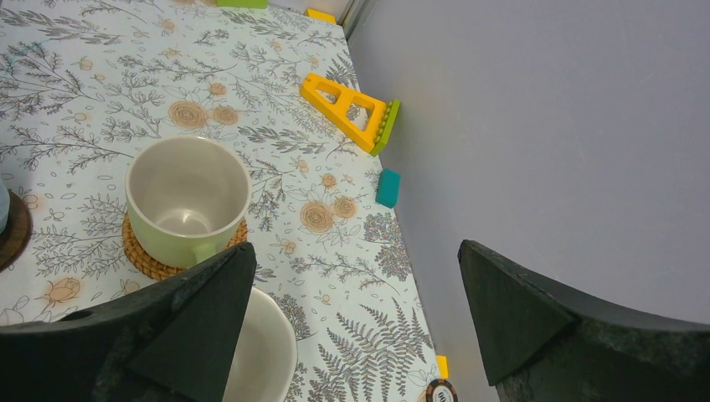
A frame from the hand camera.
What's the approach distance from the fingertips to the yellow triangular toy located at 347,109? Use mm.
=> Around 343 mm
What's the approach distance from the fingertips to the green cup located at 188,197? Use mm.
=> Around 124 mm
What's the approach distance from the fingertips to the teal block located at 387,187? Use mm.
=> Around 240 mm
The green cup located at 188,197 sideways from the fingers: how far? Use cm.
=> Left by 15 cm
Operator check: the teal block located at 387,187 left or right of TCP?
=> Right
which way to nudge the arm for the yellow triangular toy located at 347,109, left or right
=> Left
